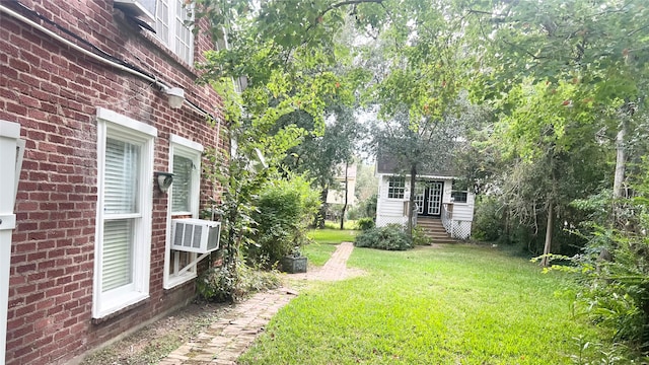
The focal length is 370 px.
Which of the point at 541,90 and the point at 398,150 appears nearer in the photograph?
the point at 541,90

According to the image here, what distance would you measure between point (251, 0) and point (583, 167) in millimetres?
10607

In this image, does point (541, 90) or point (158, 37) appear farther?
point (541, 90)

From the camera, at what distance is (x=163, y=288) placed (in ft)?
15.7

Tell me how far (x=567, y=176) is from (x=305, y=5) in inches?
398

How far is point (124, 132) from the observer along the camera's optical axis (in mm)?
3924

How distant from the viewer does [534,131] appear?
7.20m

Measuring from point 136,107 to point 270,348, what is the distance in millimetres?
2986

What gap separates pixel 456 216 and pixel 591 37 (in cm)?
1570

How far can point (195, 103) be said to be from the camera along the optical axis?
5.46 m

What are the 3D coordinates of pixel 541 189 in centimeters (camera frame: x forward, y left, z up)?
(1068, -617, -19)

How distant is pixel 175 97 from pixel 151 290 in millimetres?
2332

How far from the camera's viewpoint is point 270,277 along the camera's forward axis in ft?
23.5

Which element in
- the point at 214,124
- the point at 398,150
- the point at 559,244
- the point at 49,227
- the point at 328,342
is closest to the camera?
the point at 49,227

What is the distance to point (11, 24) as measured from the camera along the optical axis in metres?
2.52

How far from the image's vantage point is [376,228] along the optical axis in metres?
15.4

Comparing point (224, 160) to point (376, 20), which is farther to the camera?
point (224, 160)

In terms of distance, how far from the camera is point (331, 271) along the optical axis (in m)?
9.09

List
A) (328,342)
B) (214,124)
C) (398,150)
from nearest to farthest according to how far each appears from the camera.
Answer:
1. (328,342)
2. (214,124)
3. (398,150)

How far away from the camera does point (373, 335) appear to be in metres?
4.60

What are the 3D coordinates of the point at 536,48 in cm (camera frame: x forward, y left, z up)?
(385, -218, 138)

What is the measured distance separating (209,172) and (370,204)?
18464 millimetres

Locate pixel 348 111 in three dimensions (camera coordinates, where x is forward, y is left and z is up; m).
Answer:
(17.00, -1.08, 3.24)
